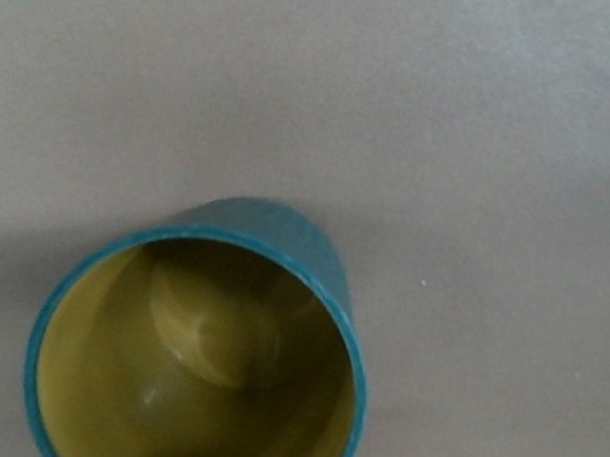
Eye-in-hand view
The range from the camera to the point at 586,70 is 23.3 centimeters.
The distance from the point at 209,141 to the point at 254,72 is 2.9 centimeters.
In the depth comparison of the point at 47,315 and the point at 329,221, the closer one is the point at 47,315.
In this image, the depth of the point at 209,141 is roughly 24.3 centimeters.
The photo places the point at 265,33 at a depth of 23.7 centimeters.
